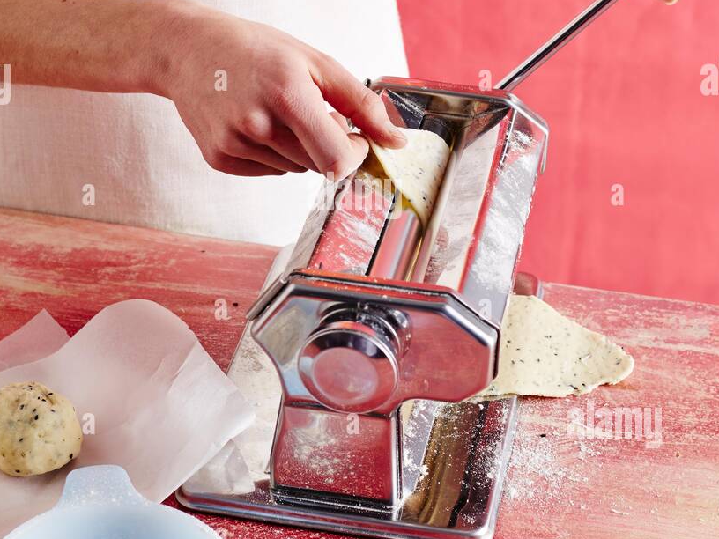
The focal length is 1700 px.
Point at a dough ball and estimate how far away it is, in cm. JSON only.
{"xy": [28, 429], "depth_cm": 87.5}
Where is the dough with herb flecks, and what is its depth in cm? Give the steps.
Pixel: (552, 355)
Edges: (501, 346), (633, 367)
Size in pixels = √((633 - 501)² + (367 - 346)²) = 134 px
Actual size ≈ 7.7 cm
Distance from the camera = focal length × actual size / size in pixels = 1700 × 7.7 / 134 = 97.7 cm
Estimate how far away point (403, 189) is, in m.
0.906
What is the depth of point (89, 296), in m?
1.044
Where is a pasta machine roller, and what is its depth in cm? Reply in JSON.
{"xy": [398, 324], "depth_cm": 81.4}
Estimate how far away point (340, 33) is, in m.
1.256
